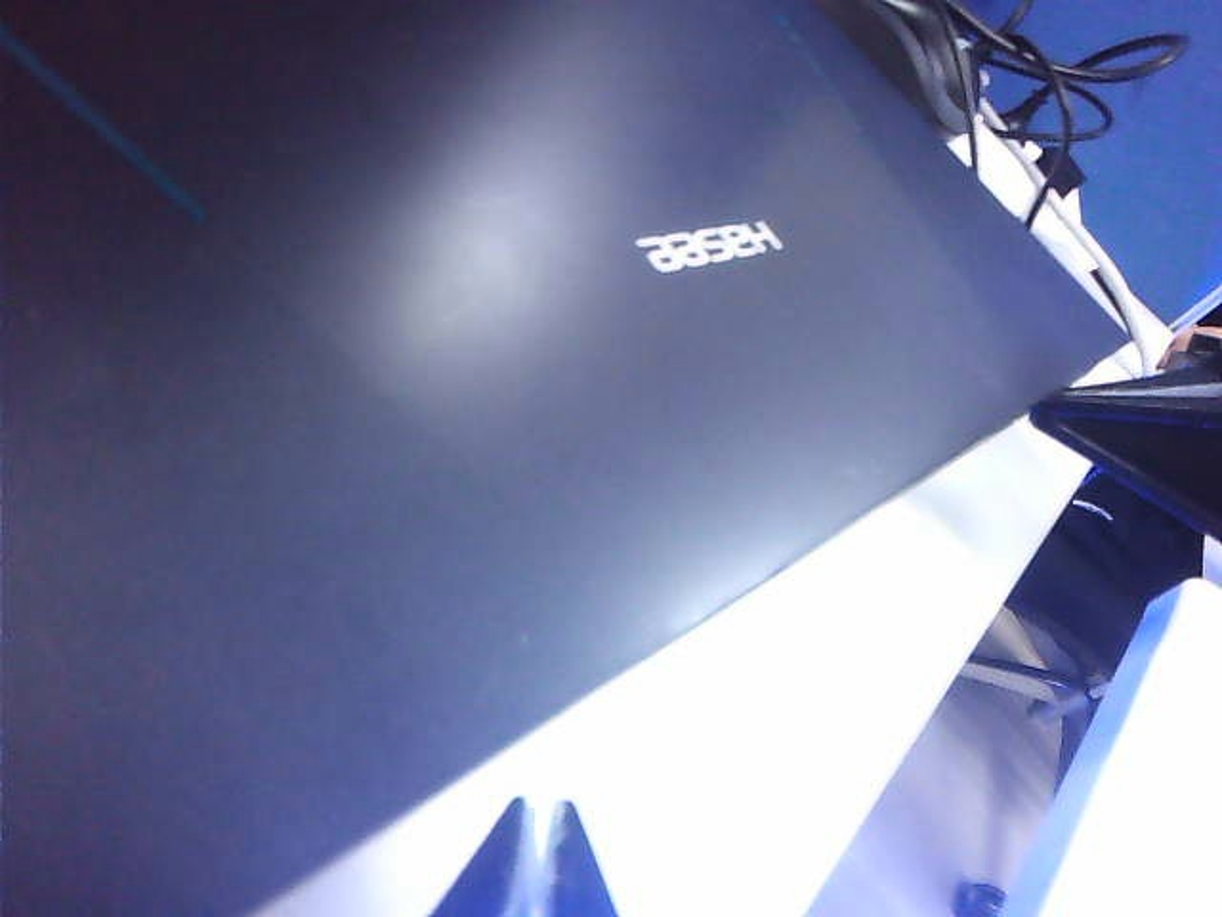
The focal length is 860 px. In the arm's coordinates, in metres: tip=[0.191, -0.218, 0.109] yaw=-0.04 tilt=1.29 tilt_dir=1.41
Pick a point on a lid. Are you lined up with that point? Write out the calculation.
Lid: pixel (480, 423)
Where the gripper would land, going straight down: (503, 847)
Offset right in the picture ≈ -0.013 m
Offset up in the picture ≈ 0.062 m
Picture right, in the arm's axes = (cos(yaw), sin(yaw)) = (cos(-0.04), sin(-0.04)) = (0.999, -0.040)
Picture up, in the arm's axes = (-sin(yaw), cos(yaw)) = (0.040, 0.999)
Move = offset right × picture right + offset up × picture up = -0.013 × (0.999, -0.040) + 0.062 × (0.040, 0.999) = (-0.011, 0.062) m
Goal = tip + move = (0.191, -0.218) + (-0.011, 0.062) = (0.180, -0.156) m
Distance to move = √((-0.011)² + 0.062²) = 0.063 m
Lined up (within 0.02 m)? 0.063 ≥ 0.02, so no
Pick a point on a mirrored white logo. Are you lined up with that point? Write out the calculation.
Mirrored white logo: pixel (711, 247)
Where the gripper would land, going straight down: (503, 847)
Offset right in the picture ≈ 0.031 m
Offset up in the picture ≈ 0.141 m
Picture right, in the arm's axes = (cos(yaw), sin(yaw)) = (cos(-0.04), sin(-0.04)) = (0.999, -0.040)
Picture up, in the arm's axes = (-sin(yaw), cos(yaw)) = (0.040, 0.999)
Move = offset right × picture right + offset up × picture up = 0.031 × (0.999, -0.040) + 0.141 × (0.040, 0.999) = (0.037, 0.140) m
Goal = tip + move = (0.191, -0.218) + (0.037, 0.140) = (0.228, -0.078) m
Distance to move = √(0.037² + 0.140²) = 0.145 m
Lined up (within 0.02 m)? 0.145 ≥ 0.02, so no
